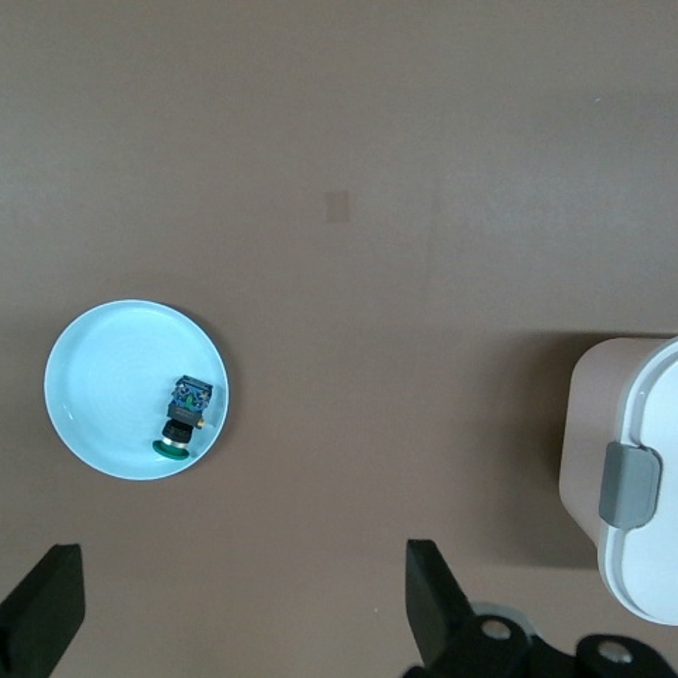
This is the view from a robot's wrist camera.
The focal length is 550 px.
Do I correct left or right to get aligned with the blue plate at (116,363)? Left
The blue plate: still ahead of the fingertips after they advance 33 inches in the direction they face? No
